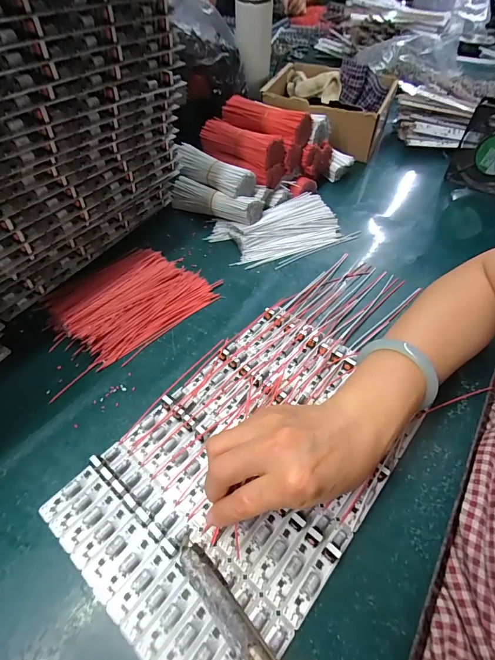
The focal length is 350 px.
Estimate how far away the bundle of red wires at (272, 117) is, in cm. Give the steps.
Endpoints: (223, 105), (311, 133)
True span ≈ 14.0 cm
Span in pixels = √((311 - 223)² + (133 - 105)²) = 92 px
Depth = focal length · true span / span in pixels = 350 · 14.0 / 92 = 53.3 cm
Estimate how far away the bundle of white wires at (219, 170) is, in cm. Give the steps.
Endpoints: (176, 155), (255, 190)
True span ≈ 12.7 cm
Span in pixels = √((255 - 176)² + (190 - 155)²) = 86 px
Depth = focal length · true span / span in pixels = 350 · 12.7 / 86 = 51.7 cm
